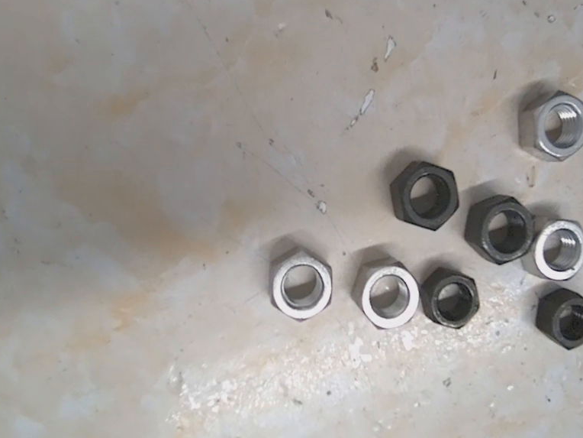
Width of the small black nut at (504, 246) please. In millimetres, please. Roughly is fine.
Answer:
roughly 27 millimetres
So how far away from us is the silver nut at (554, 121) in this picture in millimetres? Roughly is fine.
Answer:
Looks like 214 millimetres.
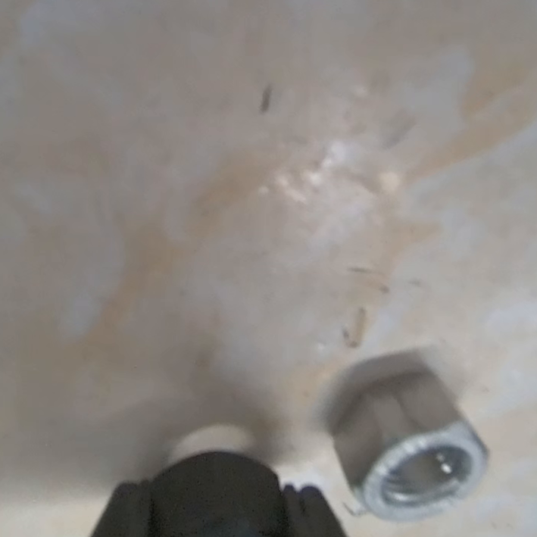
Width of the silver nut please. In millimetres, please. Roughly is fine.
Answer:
roughly 23 millimetres
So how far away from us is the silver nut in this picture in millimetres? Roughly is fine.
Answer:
Looks like 88 millimetres.
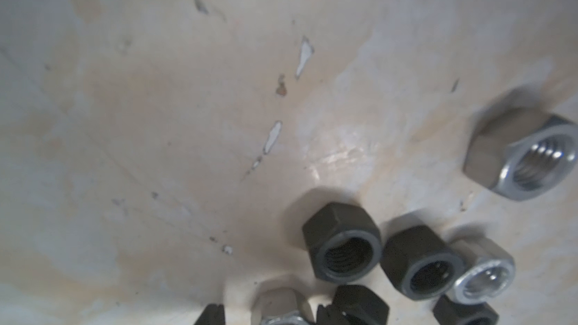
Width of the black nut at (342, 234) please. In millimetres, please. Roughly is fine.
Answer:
roughly 23 millimetres
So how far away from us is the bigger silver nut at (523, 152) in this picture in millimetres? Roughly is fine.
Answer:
Looks like 66 millimetres.
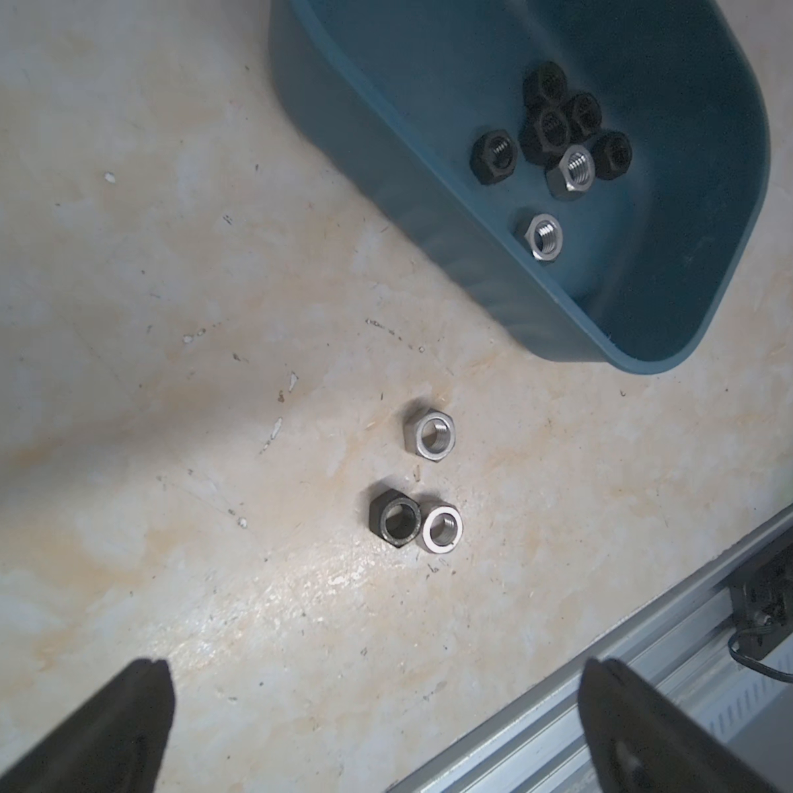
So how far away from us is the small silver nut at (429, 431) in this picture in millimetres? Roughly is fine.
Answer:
Looks like 234 millimetres.
